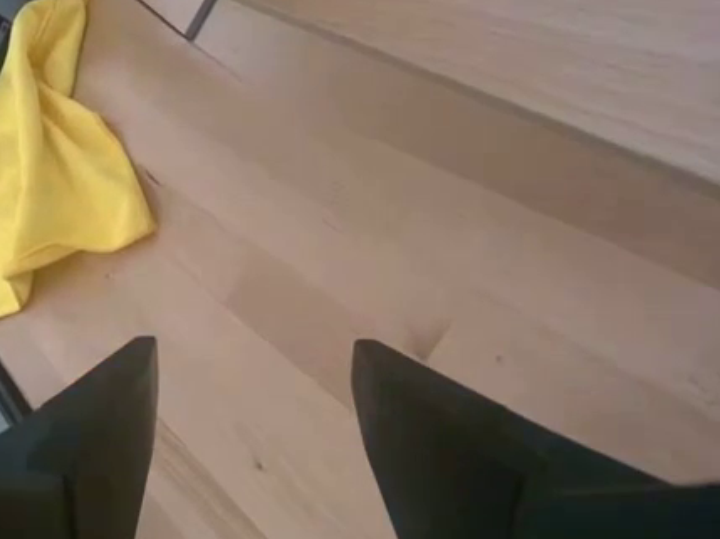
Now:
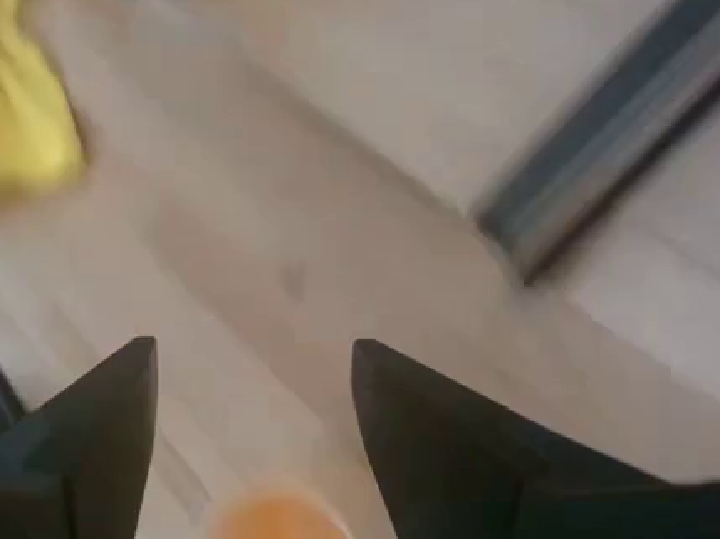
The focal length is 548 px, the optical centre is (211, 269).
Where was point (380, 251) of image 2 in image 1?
[538, 292]
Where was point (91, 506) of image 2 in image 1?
on the gripper
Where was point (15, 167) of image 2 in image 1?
[77, 235]
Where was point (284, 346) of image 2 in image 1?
hidden
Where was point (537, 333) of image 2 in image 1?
out of view
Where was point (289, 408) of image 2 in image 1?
hidden
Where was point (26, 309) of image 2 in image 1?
hidden
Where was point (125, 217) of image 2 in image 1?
[202, 279]
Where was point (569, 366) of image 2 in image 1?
out of view
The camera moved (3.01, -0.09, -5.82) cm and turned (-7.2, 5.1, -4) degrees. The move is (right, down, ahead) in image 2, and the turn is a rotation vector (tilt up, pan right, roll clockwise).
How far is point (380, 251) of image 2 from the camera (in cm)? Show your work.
Match in image 1: (538, 292)
Lens distortion: small
Without the rotation = (538, 292) rotated by (7.2, -5.1, 4) degrees = (475, 244)
Shift in x = 475 − 380 = 95 px
Pixels from centre = 475 − 211 = 264 px
Depth = (focal length × move right − pixels from centre × move ahead) ÷ shift = (548 × 3.01 − 264 × (-5.82)) ÷ 95 = (1649.48 − (-1536.48)) ÷ 95 = 3185.96 ÷ 95 = 33.5 cm
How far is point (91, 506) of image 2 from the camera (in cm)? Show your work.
Match in image 1: it moves with the camera, so can't triangulate
Depth ≈ 6.2 cm
